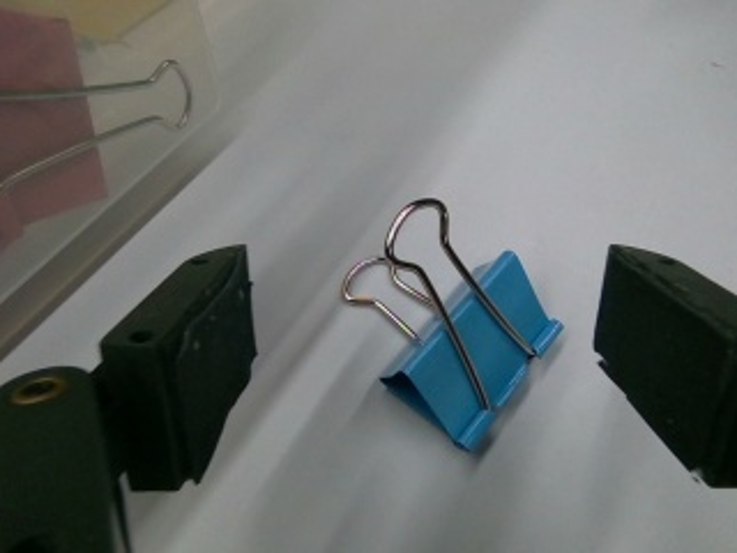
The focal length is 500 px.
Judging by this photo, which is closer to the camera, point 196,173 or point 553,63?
point 196,173

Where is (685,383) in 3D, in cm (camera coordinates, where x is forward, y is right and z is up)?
(7.2, 4.8, -1.6)

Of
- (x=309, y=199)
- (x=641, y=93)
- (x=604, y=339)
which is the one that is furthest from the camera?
(x=641, y=93)

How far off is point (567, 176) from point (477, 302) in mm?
73

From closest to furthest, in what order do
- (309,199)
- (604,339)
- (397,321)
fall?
(604,339), (397,321), (309,199)

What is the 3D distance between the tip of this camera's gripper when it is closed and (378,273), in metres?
0.036

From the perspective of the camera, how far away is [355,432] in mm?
122

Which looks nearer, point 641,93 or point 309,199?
point 309,199

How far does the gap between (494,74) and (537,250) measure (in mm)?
79

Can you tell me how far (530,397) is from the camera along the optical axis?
0.125 meters

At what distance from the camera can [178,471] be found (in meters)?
0.071

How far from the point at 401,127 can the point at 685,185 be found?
9.7 centimetres

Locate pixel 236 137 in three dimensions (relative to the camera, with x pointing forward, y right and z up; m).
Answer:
(0.172, -0.045, 0.047)

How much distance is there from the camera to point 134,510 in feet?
0.375

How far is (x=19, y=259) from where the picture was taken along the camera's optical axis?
118mm

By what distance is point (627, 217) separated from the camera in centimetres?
15.3

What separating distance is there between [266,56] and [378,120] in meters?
0.055

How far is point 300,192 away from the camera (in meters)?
0.160

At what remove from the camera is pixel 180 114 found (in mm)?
140

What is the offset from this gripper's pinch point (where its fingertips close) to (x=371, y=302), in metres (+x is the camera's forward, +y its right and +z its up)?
(0.027, -0.015, -0.005)

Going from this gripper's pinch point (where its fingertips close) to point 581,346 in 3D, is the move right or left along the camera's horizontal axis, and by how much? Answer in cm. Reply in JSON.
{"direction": "right", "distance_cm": 4.2}

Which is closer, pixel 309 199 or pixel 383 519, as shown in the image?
pixel 383 519

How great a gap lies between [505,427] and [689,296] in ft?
0.199

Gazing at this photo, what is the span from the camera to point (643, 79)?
0.186m

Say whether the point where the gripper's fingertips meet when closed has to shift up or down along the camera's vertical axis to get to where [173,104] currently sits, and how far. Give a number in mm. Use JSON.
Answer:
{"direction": "up", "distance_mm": 48}

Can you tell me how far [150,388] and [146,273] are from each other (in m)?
0.086

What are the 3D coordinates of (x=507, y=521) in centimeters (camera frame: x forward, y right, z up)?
(11.1, 3.2, -5.6)
